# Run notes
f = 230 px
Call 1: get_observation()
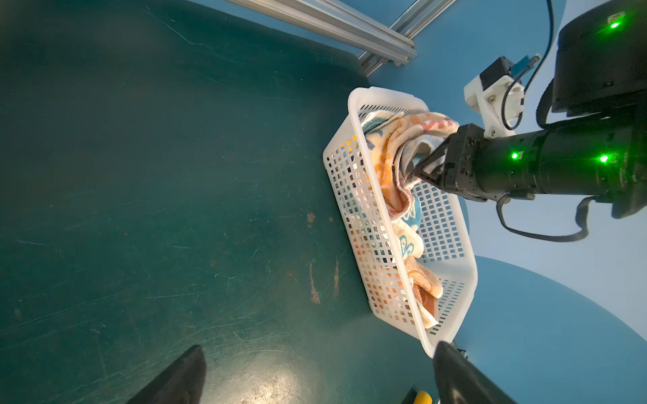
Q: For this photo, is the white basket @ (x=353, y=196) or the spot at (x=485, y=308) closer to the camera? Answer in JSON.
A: {"result": "white basket @ (x=353, y=196)"}
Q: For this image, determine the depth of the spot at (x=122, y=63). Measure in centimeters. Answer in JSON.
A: {"result_cm": 21.4}
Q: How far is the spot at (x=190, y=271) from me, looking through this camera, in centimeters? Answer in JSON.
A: {"result_cm": 22.0}
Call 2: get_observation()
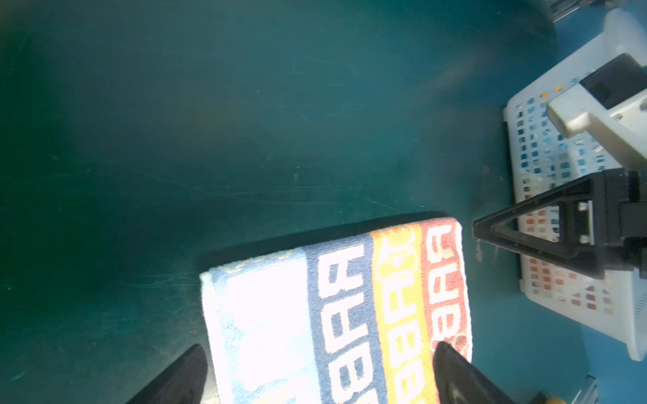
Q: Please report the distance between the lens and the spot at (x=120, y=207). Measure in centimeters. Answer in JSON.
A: {"result_cm": 12.6}
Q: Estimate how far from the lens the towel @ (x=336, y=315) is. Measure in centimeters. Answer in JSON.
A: {"result_cm": 18.0}
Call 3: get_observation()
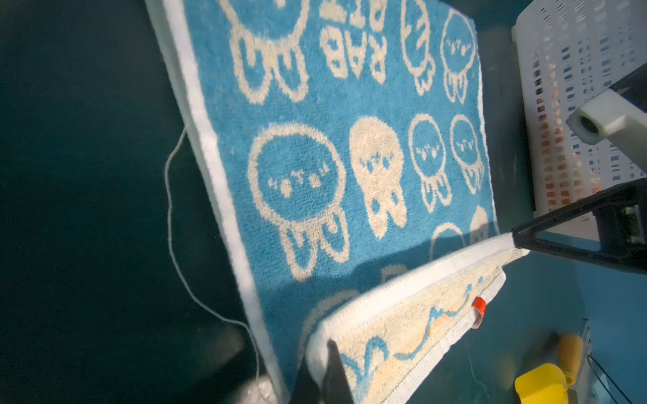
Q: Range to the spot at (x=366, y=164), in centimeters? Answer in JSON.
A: {"result_cm": 13.1}
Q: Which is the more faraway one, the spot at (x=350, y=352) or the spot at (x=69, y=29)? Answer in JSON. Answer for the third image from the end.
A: {"result": "spot at (x=350, y=352)"}
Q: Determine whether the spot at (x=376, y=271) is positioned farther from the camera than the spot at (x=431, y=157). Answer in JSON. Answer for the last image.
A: {"result": false}
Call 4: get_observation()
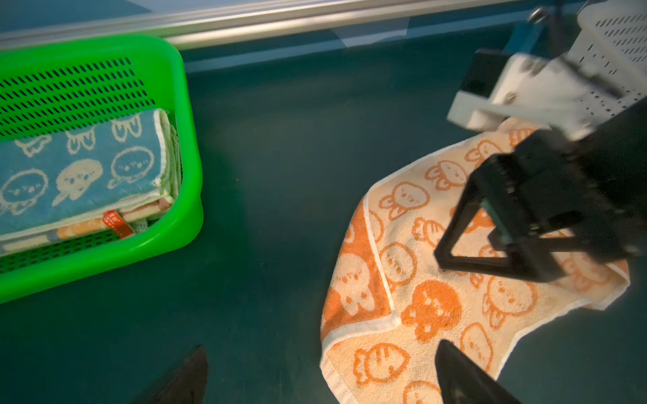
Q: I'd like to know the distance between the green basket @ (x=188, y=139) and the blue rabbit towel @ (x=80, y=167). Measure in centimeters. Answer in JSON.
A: {"result_cm": 16.1}
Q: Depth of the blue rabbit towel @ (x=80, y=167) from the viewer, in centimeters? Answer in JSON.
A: {"result_cm": 26.4}
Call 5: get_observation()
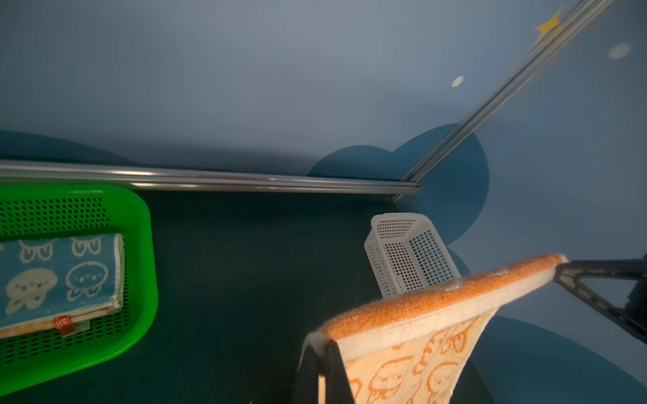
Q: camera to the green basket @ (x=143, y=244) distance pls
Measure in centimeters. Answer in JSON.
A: {"result_cm": 36.9}
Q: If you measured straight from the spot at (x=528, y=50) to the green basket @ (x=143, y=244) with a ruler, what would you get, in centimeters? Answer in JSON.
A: {"result_cm": 86.8}
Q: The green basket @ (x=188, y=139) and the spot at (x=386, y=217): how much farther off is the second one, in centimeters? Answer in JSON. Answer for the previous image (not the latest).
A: {"result_cm": 7.2}
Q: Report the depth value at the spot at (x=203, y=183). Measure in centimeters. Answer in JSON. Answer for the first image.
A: {"result_cm": 24.1}
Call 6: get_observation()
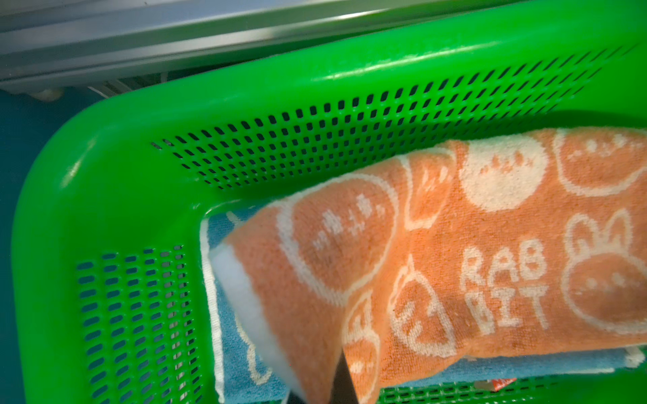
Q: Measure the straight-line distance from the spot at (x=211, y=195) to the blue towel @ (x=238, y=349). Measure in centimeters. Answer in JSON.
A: {"result_cm": 11.8}
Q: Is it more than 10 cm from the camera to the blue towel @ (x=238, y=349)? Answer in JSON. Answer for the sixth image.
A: {"result": true}
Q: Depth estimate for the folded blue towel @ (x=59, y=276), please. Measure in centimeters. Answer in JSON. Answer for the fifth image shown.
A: {"result_cm": 34.4}
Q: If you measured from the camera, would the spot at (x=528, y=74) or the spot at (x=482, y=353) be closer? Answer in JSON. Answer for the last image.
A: {"result": "spot at (x=528, y=74)"}
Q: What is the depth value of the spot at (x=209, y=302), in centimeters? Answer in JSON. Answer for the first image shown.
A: {"result_cm": 22.6}
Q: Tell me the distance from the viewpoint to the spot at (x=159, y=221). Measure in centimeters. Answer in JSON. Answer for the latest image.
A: {"result_cm": 16.6}
